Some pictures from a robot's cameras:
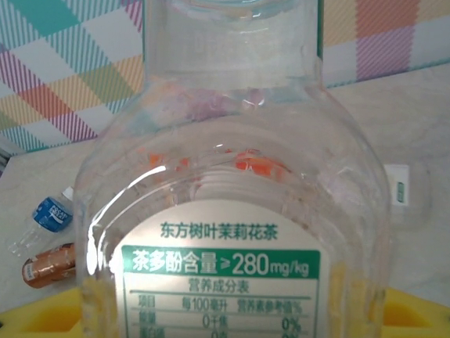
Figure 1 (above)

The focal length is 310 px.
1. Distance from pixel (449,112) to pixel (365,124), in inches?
approximately 4.7 inches
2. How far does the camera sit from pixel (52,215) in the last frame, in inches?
approximately 23.1 inches
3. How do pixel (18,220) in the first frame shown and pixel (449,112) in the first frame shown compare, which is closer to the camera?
pixel (449,112) in the first frame shown
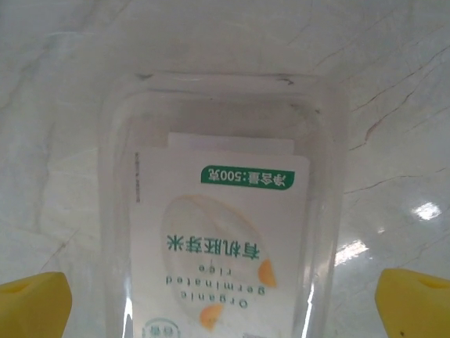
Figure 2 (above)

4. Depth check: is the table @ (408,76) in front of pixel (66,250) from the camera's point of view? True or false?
true
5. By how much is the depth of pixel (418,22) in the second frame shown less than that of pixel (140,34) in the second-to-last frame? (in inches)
15.8 inches
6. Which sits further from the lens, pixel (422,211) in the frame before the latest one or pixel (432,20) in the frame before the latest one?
pixel (432,20) in the frame before the latest one
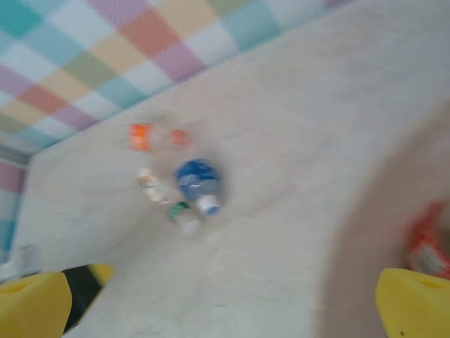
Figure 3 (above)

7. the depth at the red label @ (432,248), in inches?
approximately 8.6 inches
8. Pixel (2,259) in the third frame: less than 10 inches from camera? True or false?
false
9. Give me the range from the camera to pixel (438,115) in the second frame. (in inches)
approximately 5.4 inches
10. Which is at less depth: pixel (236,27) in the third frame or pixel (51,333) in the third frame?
pixel (51,333) in the third frame
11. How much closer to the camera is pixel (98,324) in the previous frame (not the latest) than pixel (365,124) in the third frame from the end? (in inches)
13.5 inches
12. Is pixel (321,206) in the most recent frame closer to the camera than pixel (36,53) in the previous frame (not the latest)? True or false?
false
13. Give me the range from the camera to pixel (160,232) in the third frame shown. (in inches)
approximately 22.5 inches
